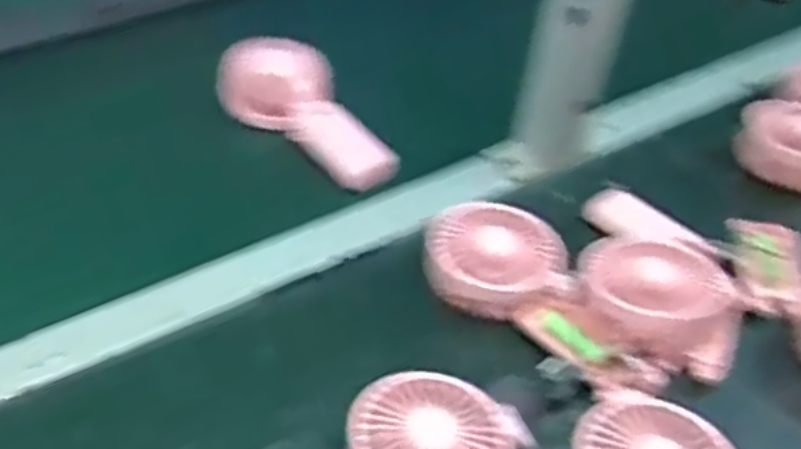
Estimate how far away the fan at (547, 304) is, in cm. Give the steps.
Opposite edges: (424, 234), (669, 375)
Real span ≈ 19.3 cm
Span in the image = √((669 - 424)² + (375 - 234)²) = 283 px
Focal length ≈ 870 px
Distance = focal length · real span / span in the image = 870 · 19.3 / 283 = 59.3 cm
